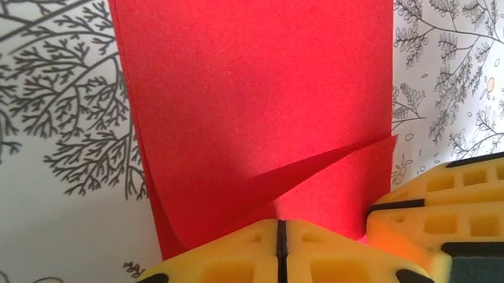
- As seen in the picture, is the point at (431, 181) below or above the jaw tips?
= above
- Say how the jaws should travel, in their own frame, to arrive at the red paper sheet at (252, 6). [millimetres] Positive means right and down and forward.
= (-8, -58, 21)
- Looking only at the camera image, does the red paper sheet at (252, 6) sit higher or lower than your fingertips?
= higher
